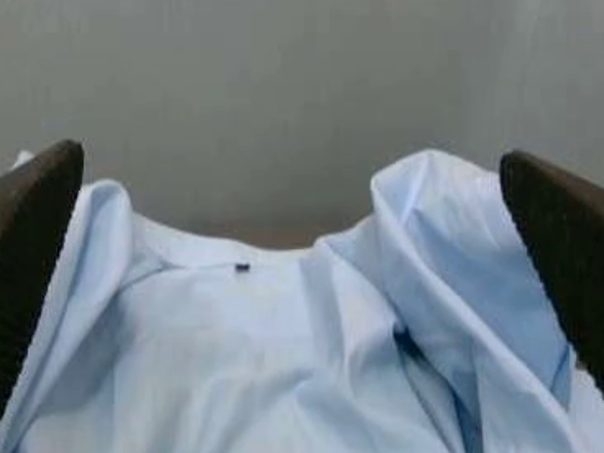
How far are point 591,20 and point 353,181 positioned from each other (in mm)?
326

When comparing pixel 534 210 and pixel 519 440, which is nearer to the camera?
pixel 534 210

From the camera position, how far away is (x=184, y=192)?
2.049ft

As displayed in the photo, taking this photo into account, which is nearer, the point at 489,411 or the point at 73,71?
the point at 489,411

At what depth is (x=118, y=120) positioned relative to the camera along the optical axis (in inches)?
22.29

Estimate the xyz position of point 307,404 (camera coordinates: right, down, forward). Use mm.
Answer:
(3, 95, 394)

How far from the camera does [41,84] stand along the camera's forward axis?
0.521m

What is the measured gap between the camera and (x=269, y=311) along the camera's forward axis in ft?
1.548

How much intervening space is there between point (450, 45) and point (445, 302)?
1.333ft

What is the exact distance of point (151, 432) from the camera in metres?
0.336

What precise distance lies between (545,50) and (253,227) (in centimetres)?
42.9

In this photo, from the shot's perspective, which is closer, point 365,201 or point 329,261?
point 329,261

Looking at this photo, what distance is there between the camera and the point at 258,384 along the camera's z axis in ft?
1.306

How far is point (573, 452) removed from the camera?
32.2cm

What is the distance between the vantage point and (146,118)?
579 mm

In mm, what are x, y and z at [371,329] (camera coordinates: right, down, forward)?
(50, 56, 404)

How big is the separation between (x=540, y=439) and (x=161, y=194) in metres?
0.428
